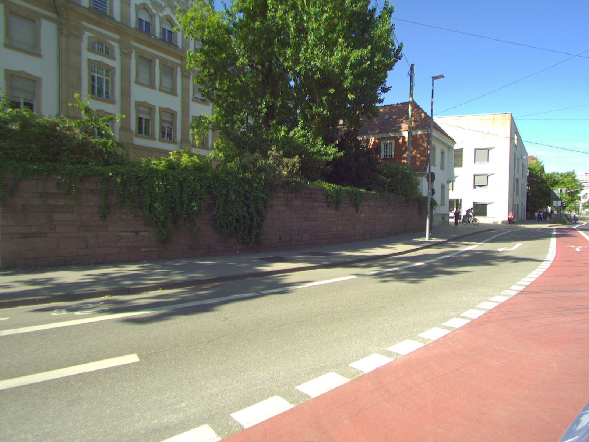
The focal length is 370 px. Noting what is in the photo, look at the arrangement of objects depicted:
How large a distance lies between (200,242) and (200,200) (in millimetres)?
1329

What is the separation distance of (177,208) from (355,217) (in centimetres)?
923

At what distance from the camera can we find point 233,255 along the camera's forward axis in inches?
460

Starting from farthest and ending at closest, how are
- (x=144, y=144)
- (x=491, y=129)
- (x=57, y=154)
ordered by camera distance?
(x=491, y=129)
(x=144, y=144)
(x=57, y=154)

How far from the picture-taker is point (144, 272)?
349 inches

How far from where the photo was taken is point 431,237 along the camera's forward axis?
19639 mm

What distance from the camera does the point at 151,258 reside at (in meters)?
10.5

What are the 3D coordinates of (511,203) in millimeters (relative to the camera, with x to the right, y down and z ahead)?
(27744, -2122, 45422)

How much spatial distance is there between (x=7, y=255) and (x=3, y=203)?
1.18m

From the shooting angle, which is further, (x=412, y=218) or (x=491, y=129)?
(x=491, y=129)

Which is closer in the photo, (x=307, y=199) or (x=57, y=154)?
(x=57, y=154)

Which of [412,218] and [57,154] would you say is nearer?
[57,154]

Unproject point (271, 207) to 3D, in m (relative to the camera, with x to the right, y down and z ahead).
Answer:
(-0.80, -0.44, 13.08)

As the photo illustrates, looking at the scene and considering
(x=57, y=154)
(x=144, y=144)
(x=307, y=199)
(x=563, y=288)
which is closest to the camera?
(x=563, y=288)

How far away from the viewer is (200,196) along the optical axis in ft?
36.2

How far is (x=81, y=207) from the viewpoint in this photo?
956cm

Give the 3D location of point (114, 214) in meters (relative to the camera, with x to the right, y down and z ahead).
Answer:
(-4.80, -0.15, 9.97)

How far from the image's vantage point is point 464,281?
8194 mm

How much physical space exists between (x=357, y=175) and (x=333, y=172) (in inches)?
58.4

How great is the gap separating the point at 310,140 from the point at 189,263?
32.7 ft

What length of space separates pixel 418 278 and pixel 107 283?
6865 millimetres

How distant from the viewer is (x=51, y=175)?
30.2ft

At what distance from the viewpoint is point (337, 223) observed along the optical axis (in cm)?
1610
